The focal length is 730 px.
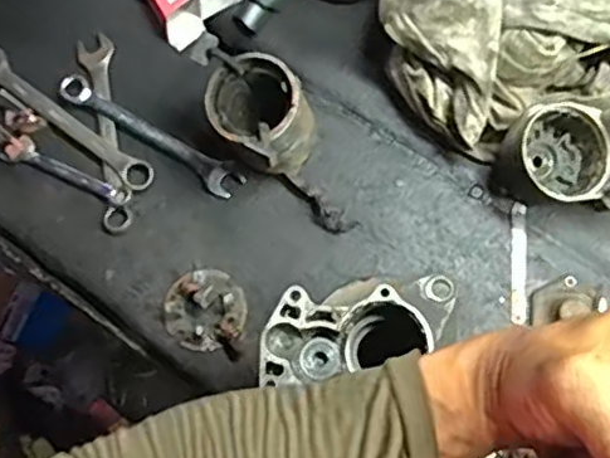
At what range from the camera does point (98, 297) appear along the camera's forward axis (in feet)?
2.240

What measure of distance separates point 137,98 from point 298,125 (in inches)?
7.83

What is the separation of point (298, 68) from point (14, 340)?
3.259 ft

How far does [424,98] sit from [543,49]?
115 mm

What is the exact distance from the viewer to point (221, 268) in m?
0.676

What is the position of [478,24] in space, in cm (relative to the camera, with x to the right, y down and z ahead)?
(13.9, -16.4, 57.7)

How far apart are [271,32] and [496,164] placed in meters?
0.260

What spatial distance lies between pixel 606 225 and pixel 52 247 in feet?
1.682

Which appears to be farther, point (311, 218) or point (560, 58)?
point (311, 218)

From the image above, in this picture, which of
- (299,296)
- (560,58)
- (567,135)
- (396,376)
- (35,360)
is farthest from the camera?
(35,360)

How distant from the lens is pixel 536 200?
2.139 feet

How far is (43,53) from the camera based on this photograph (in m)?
0.753

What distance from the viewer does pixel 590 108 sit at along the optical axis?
59.5cm

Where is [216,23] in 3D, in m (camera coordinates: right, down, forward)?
(-0.088, -0.206, 0.735)

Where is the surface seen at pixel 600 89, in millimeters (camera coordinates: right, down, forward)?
(246, -116, 595)

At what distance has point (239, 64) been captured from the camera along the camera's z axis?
1.954ft

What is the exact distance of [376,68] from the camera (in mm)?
710

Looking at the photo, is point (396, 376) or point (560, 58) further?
point (560, 58)

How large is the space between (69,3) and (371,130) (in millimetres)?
337

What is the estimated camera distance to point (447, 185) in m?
0.668

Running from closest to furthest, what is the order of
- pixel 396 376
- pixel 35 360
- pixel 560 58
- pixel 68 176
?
pixel 396 376, pixel 560 58, pixel 68 176, pixel 35 360

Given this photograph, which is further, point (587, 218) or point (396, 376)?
point (587, 218)

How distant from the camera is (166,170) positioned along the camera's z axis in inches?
27.62
